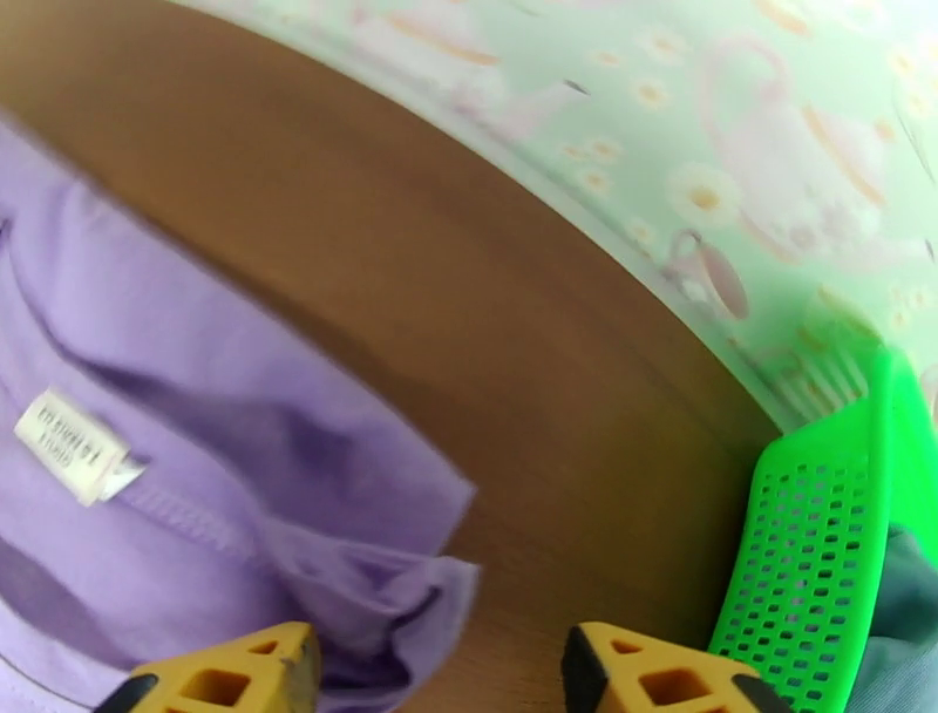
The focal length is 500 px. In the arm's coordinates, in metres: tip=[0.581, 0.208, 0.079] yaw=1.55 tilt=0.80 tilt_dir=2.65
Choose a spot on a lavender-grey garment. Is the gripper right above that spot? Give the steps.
Lavender-grey garment: pixel (287, 498)
Spot straight below the gripper: (384, 585)
Offset right in the picture ≈ -0.032 m
Offset up in the picture ≈ 0.027 m
Picture right, in the arm's axes = (cos(yaw), sin(yaw)) = (cos(1.55), sin(1.55)) = (0.021, 1.000)
Picture up, in the arm's axes = (-sin(yaw), cos(yaw)) = (-1.000, 0.021)
Move = offset right × picture right + offset up × picture up = -0.032 × (0.021, 1.000) + 0.027 × (-1.000, 0.021) = (-0.028, -0.031) m
New position = tip + move = (0.581, 0.208) + (-0.028, -0.031) = (0.553, 0.177) m
Length of the move = √((-0.028)² + (-0.031)²) = 0.042 m
Lined up (within 0.02 m)? 0.042 ≥ 0.02, so no
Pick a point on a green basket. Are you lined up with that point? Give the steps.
Green basket: pixel (857, 472)
Spot straight below the gripper: (384, 585)
Offset right in the picture ≈ 0.165 m
Offset up in the picture ≈ 0.025 m
Picture right, in the arm's axes = (cos(yaw), sin(yaw)) = (cos(1.55), sin(1.55)) = (0.021, 1.000)
Picture up, in the arm's axes = (-sin(yaw), cos(yaw)) = (-1.000, 0.021)
Move = offset right × picture right + offset up × picture up = 0.165 × (0.021, 1.000) + 0.025 × (-1.000, 0.021) = (-0.022, 0.166) m
New position = tip + move = (0.581, 0.208) + (-0.022, 0.166) = (0.559, 0.374) m
Length of the move = √((-0.022)² + 0.166²) = 0.167 m
Lined up (within 0.02 m)? 0.167 ≥ 0.02, so no
